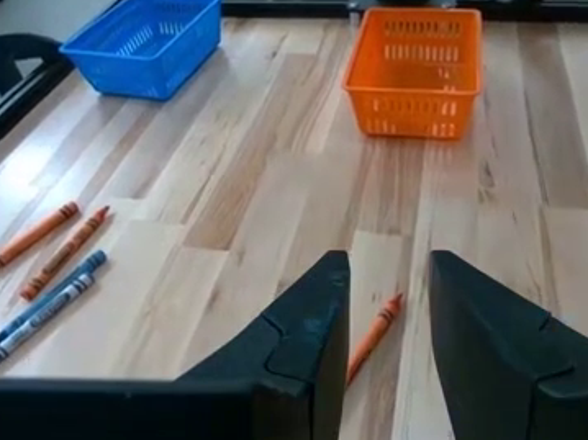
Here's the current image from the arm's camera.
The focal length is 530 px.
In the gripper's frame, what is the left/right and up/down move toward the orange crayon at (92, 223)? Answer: left: 208 mm and down: 112 mm
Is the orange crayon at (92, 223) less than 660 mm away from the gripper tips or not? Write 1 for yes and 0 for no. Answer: 1
